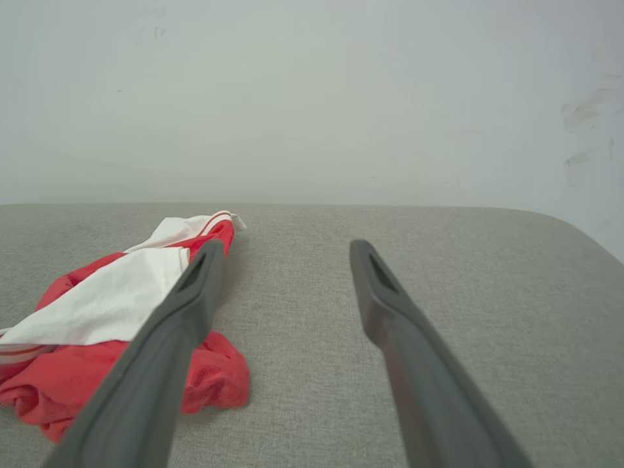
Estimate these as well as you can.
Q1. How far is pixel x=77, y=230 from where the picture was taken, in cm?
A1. Looking through the camera, pixel x=77, y=230 is about 41.7 cm away.

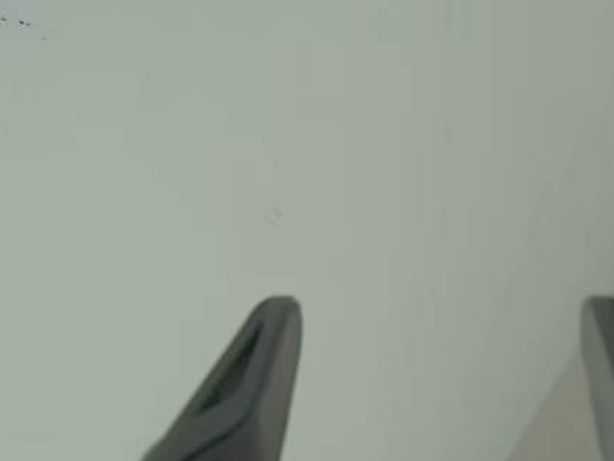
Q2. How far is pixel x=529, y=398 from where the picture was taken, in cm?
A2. Looking through the camera, pixel x=529, y=398 is about 69.7 cm away.

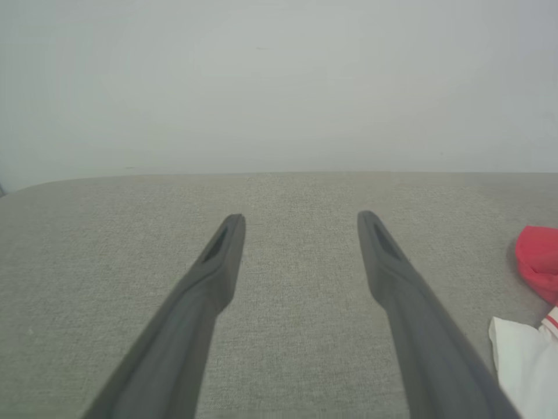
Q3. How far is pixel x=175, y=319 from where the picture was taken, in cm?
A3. Looking through the camera, pixel x=175, y=319 is about 6.8 cm away.

